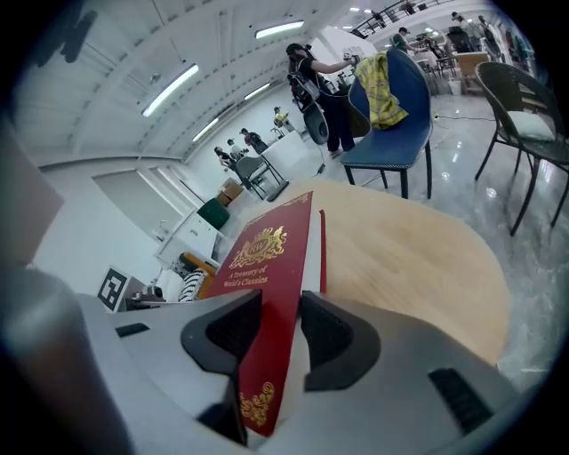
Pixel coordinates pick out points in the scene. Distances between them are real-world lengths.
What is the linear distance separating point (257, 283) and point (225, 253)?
2016 millimetres

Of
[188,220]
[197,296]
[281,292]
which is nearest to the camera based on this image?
[281,292]

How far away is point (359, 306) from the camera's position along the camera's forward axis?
0.074 meters

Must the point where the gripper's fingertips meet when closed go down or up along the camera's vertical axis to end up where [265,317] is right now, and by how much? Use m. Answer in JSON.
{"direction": "down", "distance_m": 0.026}

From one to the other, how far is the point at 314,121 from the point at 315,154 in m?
1.182

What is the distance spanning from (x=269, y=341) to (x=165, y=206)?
11.932ft

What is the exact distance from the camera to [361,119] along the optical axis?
1.173 metres

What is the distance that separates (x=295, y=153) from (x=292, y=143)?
0.228 m

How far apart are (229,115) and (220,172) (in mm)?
2311

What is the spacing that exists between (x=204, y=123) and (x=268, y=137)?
2.467 meters

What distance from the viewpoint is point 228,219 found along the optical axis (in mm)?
3108

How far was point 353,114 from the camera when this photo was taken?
119.8 cm

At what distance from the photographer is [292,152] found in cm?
270.4

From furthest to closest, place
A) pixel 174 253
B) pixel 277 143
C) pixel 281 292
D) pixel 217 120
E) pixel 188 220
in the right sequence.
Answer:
1. pixel 217 120
2. pixel 277 143
3. pixel 188 220
4. pixel 174 253
5. pixel 281 292

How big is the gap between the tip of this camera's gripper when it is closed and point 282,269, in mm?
20

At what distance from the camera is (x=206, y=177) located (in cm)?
475.9

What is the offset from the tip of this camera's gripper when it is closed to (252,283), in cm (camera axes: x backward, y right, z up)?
(-1.7, -2.5, -0.4)

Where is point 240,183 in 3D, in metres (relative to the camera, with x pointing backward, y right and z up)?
(-4.749, -1.692, 1.573)

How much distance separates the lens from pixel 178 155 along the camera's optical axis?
405.9 centimetres

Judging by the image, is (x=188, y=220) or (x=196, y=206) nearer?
(x=188, y=220)

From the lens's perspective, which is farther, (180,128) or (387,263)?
(180,128)

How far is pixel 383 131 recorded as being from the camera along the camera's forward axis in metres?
0.545

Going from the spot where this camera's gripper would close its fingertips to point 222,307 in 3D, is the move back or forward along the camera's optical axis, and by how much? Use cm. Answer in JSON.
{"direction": "back", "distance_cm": 3.5}

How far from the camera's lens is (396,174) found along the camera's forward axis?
34.73 inches

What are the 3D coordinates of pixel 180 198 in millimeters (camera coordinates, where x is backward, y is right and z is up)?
(-3123, -2931, 747)

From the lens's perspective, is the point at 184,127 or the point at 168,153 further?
the point at 168,153

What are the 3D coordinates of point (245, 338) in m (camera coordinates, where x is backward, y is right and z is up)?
(-0.081, -0.030, -0.084)
